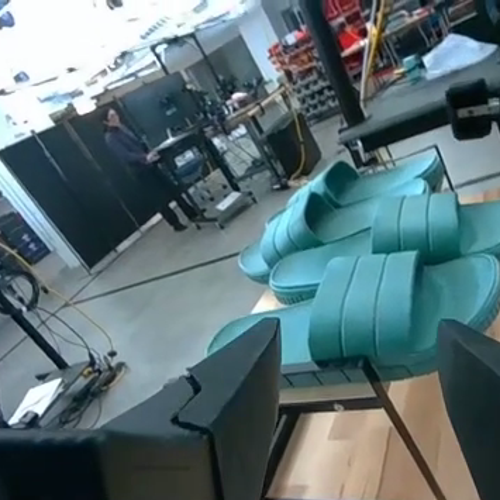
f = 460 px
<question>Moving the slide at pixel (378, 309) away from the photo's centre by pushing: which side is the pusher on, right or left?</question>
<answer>Left.</answer>
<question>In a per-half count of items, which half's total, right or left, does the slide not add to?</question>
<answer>Left.</answer>
